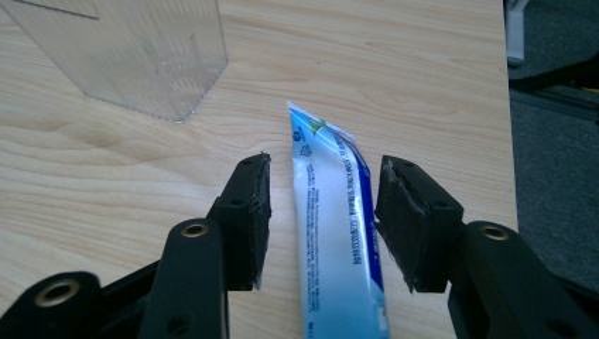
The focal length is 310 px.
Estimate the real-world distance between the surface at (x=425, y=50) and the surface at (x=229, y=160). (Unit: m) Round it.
I get 0.20 meters.
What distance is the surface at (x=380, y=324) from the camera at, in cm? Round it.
Its depth is about 13 centimeters.
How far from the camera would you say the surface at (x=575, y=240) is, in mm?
Estimated at 838 millimeters.
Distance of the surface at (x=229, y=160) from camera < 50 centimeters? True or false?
True.
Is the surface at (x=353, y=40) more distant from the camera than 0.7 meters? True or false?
False.
